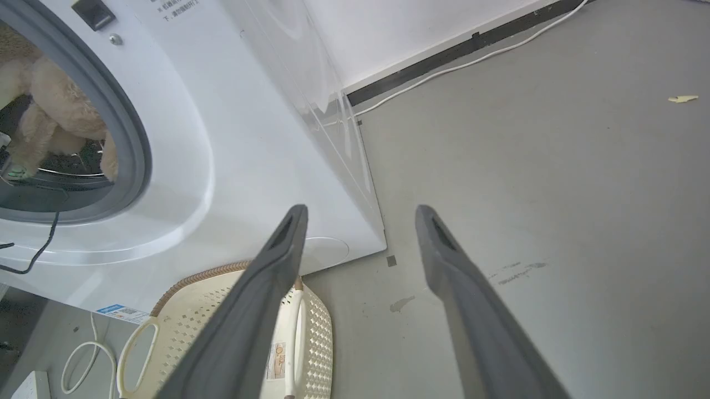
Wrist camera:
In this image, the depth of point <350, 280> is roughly 51.6 centimetres.
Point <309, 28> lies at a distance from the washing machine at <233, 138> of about 43.2 centimetres.
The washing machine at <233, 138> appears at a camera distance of 27.4 centimetres.
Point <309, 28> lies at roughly 58.0 centimetres from the camera.
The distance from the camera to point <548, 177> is 48.6 centimetres.
